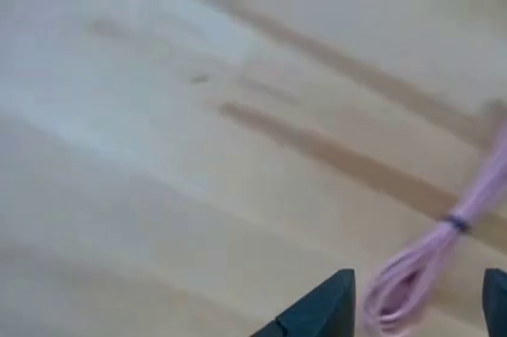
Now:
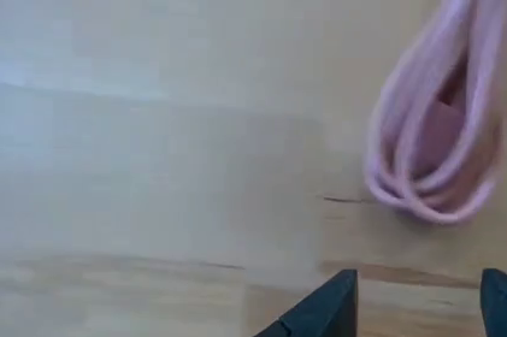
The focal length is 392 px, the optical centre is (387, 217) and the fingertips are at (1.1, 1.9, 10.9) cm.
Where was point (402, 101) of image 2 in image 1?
[385, 277]
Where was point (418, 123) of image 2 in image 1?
[391, 289]
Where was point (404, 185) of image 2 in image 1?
[375, 314]
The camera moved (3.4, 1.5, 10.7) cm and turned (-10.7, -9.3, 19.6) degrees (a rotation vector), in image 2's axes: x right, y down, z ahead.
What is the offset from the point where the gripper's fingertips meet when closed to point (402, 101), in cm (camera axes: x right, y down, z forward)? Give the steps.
In image 1: (385, 277)
Lens distortion: small
Corrected for the turn = (385, 277) rotated by (10.7, 9.3, -19.6) degrees = (456, 191)
Parallax in y = 191 - 101 = 90 px
Pixels from centre = 191 - 217 = -26 px
Depth = (focal length * move down - pixels from centre * move ahead) / parallax = (392 * 1.5 - (-26) * 10.7) / 90 = (588 - (-278.2)) / 90 = 866.2 / 90 = 9.6 cm
Right of the camera = (x - centre x) * depth / focal length = (402 - 387) * 9.6 / 392 = 0.4 cm
Down from the camera = (y - centre y) * depth / focal length = (101 - 217) * 9.6 / 392 = -2.8 cm
Offset = (right, down, depth) - fingertips = (0.4, -2.8, 9.6) - (1.1, 1.9, 10.9) = (-0.7, -4.7, -1.3) cm
Would closing now pinch that exact spot? no
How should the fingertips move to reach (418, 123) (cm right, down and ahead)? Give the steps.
In image 1: (391, 289)
Lens distortion: small
Corrected for the turn = (391, 289) rotated by (10.7, 9.3, -19.6) degrees = (465, 201)
Parallax in y = 201 - 123 = 78 px
Pixels from centre = 201 - 217 = -16 px
Depth = (focal length * move down - pixels from centre * move ahead) / parallax = (392 * 1.5 - (-16) * 10.7) / 78 = (588 - (-171.2)) / 78 = 759.2 / 78 = 9.7 cm
Right of the camera = (x - centre x) * depth / focal length = (418 - 387) * 9.7 / 392 = 0.8 cm
Down from the camera = (y - centre y) * depth / focal length = (123 - 217) * 9.7 / 392 = -2.3 cm
Offset = (right, down, depth) - fingertips = (0.8, -2.3, 9.7) - (1.1, 1.9, 10.9) = (-0.3, -4.2, -1.2) cm
Would closing now pinch that exact spot? no
